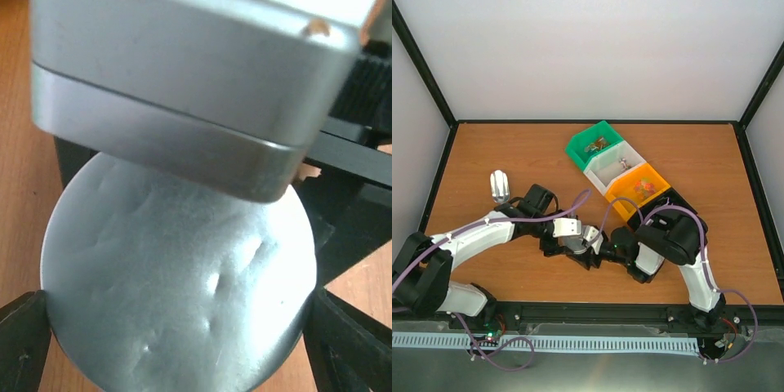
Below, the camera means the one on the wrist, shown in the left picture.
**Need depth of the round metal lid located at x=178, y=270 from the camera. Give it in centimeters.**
9.0 centimeters.

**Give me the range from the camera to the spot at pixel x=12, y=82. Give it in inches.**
7.1 inches.

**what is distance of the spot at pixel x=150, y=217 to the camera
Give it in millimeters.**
94 millimeters.

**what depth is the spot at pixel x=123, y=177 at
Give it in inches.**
3.7 inches.

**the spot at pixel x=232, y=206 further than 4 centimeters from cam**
Yes.

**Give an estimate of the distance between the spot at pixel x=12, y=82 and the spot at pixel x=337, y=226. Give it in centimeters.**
18.7 centimeters.

